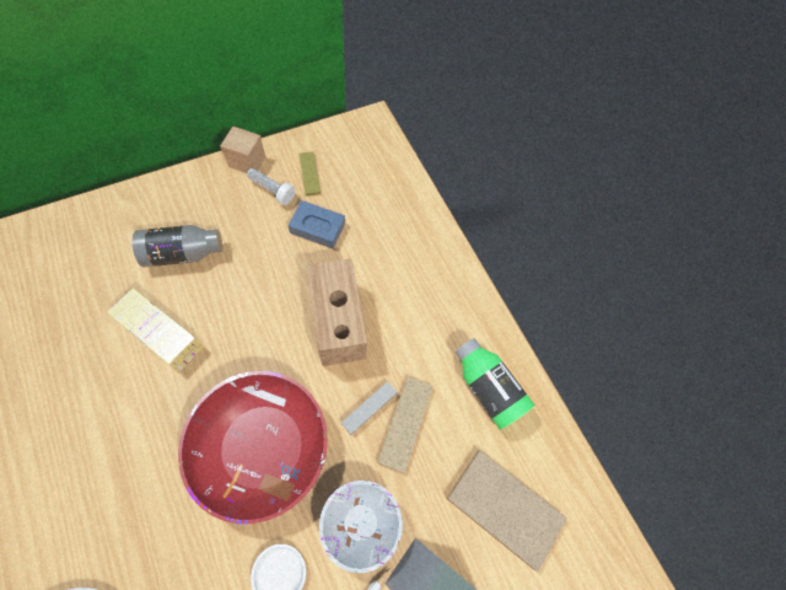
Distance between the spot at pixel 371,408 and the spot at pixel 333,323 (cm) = 11
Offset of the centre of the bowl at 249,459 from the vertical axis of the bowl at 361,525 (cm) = 14
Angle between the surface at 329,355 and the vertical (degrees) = 0
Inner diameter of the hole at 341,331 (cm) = 2
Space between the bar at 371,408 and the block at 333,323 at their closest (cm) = 4
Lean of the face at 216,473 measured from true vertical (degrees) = 55
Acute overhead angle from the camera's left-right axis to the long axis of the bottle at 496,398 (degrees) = 57
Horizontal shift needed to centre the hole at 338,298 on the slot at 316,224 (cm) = 13
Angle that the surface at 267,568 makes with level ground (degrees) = 2
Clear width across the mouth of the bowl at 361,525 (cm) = 8
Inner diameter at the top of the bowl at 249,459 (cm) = 15
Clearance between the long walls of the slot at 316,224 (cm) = 2
